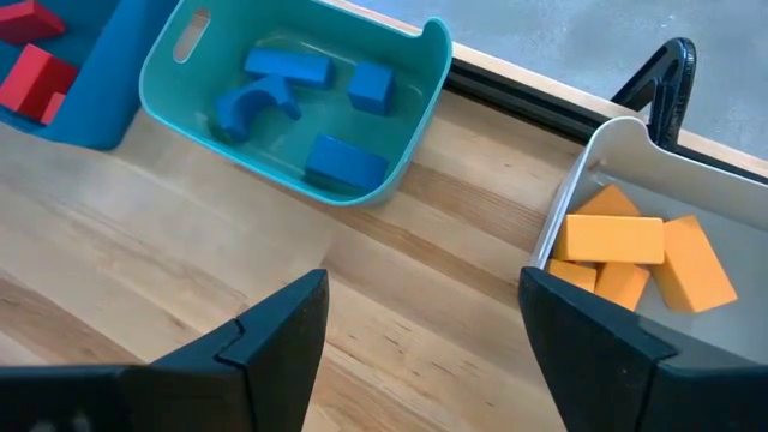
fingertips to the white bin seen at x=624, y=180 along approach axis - 0.20 meters
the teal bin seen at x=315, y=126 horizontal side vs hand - Left
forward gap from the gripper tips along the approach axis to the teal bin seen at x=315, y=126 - 0.25 meters
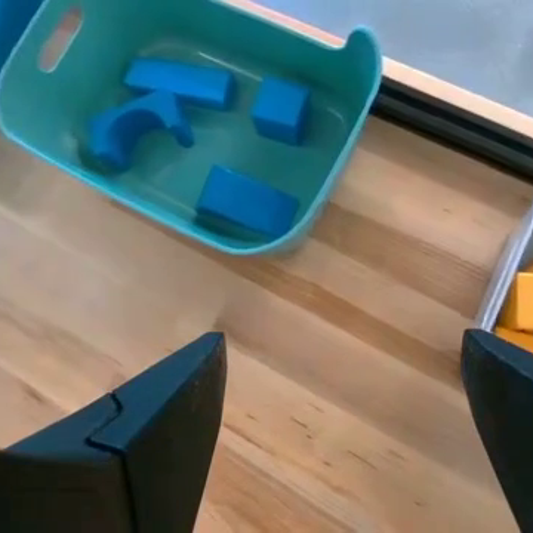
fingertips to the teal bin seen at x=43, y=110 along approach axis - 0.23 meters
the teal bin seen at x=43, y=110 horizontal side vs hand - Left
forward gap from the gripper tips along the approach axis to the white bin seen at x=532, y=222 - 0.13 meters
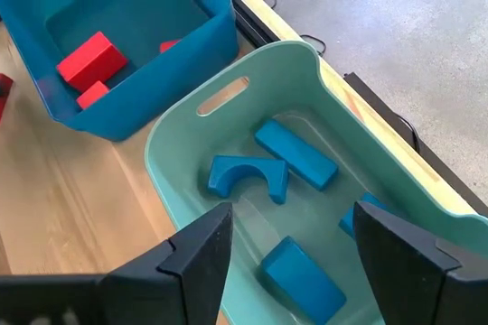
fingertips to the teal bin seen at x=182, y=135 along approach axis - 0.13 meters
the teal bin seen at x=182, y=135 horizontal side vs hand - Left
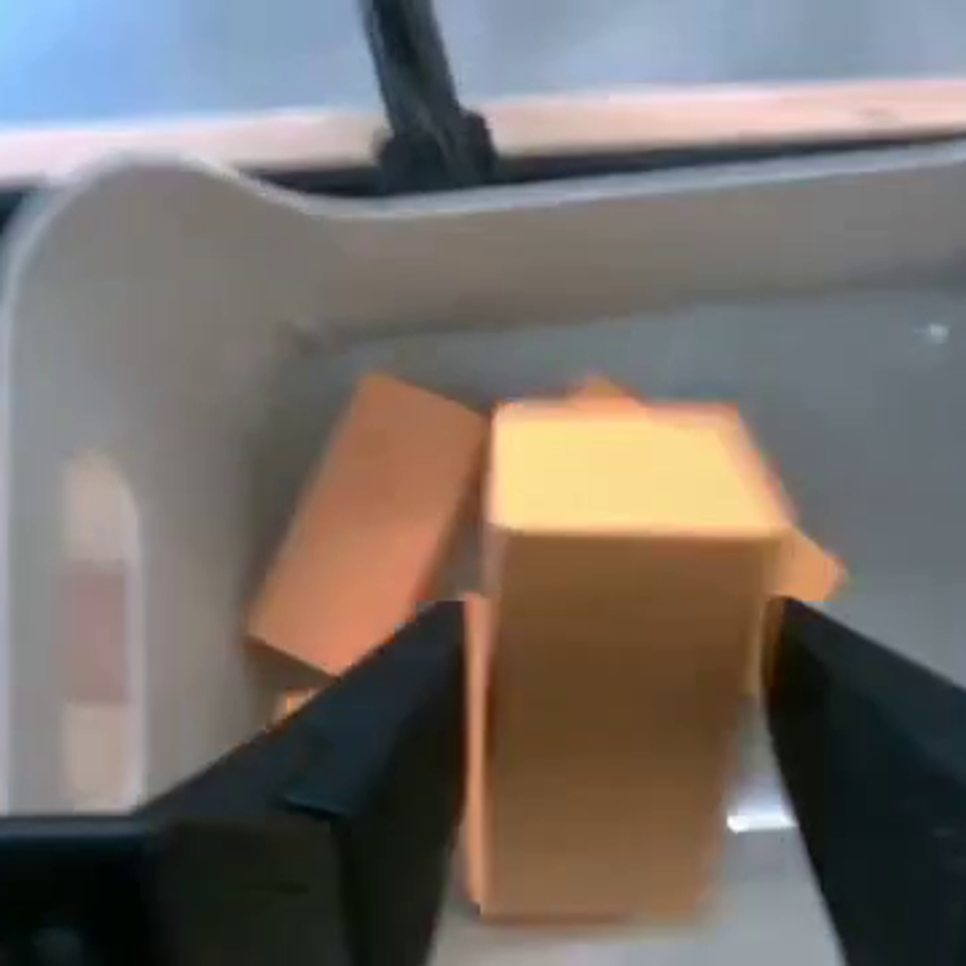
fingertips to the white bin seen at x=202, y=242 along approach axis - 0.06 meters
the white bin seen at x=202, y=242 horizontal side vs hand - Left
